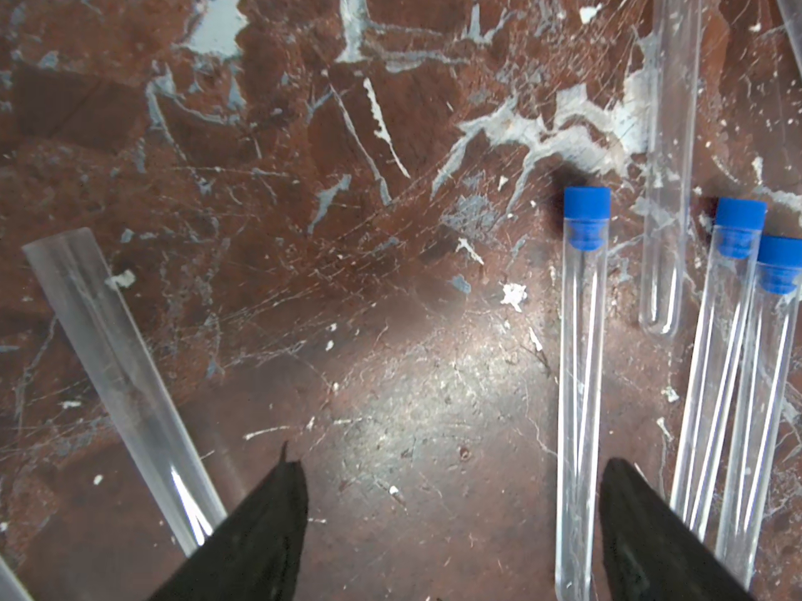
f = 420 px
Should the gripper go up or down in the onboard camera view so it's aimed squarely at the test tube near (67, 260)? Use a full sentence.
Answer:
Judging by the wrist camera, the tool tip reaches alignment with the test tube near (67, 260) by moving up.
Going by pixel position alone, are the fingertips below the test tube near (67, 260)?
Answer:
Yes.
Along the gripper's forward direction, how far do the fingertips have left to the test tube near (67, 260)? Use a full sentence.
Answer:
The axial distance from the jaws to the test tube near (67, 260) is 4.9 cm.
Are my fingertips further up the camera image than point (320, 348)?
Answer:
No.
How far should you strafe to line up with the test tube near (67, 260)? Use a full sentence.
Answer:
The side-to-side move that centers the gripper on the test tube near (67, 260) is 11.6 cm to the left.
